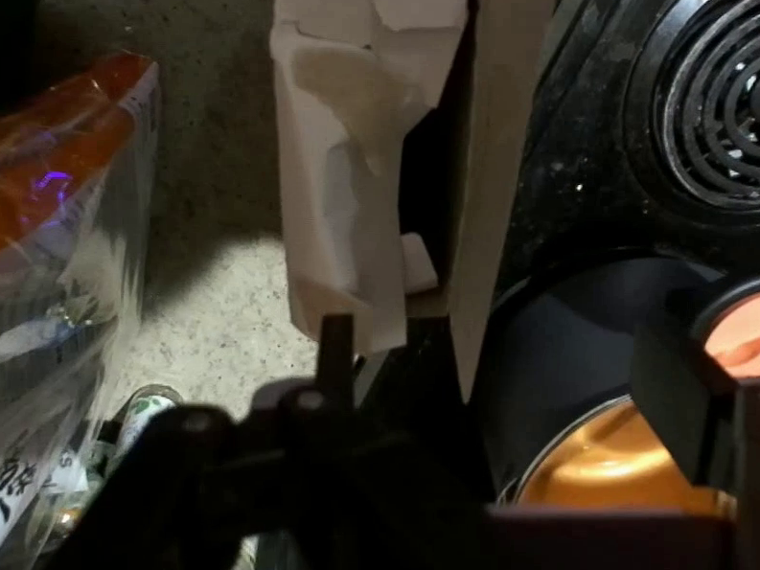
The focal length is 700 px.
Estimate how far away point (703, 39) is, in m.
0.427
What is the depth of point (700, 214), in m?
0.497
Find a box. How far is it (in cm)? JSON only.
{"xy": [410, 18], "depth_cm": 20.1}
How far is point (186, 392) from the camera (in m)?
0.636
